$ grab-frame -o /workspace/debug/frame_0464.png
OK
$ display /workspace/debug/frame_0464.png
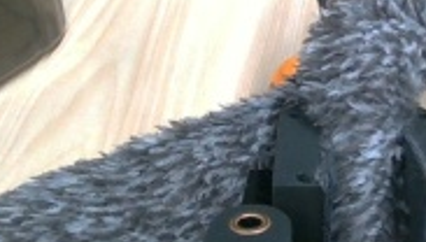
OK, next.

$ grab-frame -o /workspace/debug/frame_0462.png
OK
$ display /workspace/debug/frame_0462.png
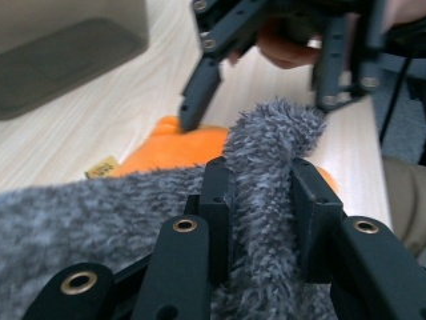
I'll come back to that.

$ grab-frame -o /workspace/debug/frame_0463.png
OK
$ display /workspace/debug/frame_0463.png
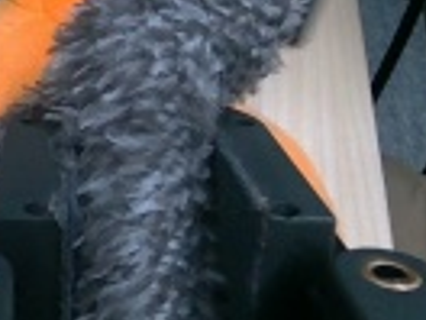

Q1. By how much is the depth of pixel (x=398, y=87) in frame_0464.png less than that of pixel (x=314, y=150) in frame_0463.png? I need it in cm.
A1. 17.8

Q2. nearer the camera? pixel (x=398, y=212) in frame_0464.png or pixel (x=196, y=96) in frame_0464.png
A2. pixel (x=398, y=212) in frame_0464.png

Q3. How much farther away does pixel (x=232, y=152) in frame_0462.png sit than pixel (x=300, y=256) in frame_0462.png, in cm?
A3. 2.0

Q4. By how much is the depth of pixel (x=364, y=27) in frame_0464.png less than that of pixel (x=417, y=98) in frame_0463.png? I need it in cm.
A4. 122.7

